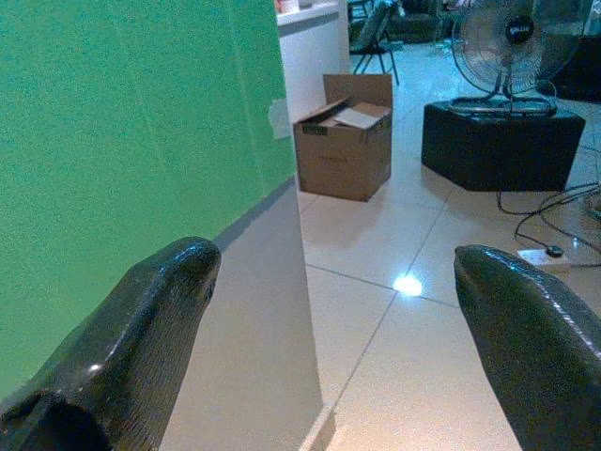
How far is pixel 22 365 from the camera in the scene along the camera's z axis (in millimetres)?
235

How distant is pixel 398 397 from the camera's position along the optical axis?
2.820 ft

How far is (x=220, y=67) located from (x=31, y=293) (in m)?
0.223

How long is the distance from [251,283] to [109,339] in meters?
0.400

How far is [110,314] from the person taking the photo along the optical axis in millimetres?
66

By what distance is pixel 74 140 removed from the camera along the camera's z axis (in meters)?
0.233

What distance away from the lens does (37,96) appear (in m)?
0.212

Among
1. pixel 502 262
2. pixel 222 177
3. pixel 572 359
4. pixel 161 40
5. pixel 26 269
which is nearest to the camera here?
pixel 572 359

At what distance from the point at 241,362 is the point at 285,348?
0.385 feet

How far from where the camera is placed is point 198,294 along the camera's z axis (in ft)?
0.294

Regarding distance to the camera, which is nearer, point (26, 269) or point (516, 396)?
point (516, 396)

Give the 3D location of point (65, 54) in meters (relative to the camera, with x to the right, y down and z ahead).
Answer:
(-0.137, -0.100, 0.220)

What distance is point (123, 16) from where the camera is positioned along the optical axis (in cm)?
24.4

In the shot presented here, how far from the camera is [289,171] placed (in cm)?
46.5

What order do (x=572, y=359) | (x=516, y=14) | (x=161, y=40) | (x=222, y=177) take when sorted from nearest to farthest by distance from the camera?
(x=572, y=359) → (x=161, y=40) → (x=222, y=177) → (x=516, y=14)

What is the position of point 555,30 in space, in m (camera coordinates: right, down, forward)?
(0.832, -0.648, 1.243)

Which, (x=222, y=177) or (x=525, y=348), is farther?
(x=222, y=177)

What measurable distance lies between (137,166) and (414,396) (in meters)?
0.808

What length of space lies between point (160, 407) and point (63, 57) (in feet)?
0.744

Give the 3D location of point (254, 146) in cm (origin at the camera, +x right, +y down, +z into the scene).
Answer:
(-4.9, -8.3, 39.1)

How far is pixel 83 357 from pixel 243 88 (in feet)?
1.108

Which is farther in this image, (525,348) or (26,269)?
(26,269)

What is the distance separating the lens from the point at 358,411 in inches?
33.35
